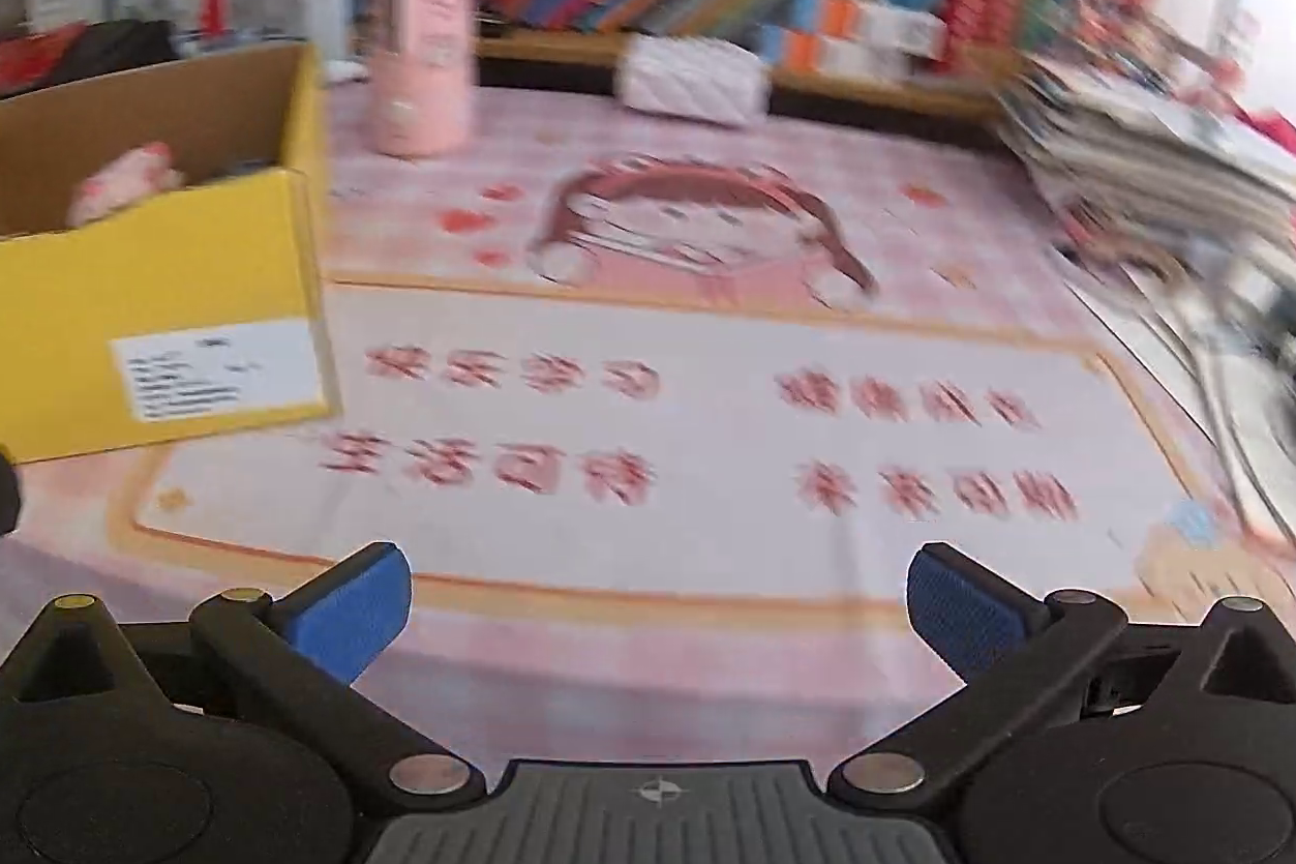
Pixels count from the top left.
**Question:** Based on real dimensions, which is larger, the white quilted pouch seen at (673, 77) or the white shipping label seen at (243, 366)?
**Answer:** The white quilted pouch

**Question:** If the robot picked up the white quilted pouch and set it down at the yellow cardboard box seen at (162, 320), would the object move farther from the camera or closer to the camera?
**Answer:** Closer

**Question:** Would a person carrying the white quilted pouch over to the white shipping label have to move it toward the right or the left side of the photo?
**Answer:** Left

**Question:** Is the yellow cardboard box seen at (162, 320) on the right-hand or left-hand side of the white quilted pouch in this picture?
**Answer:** Left

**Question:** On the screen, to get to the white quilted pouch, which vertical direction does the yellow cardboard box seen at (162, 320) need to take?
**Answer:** Up

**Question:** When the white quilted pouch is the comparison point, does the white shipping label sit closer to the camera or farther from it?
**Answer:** Closer

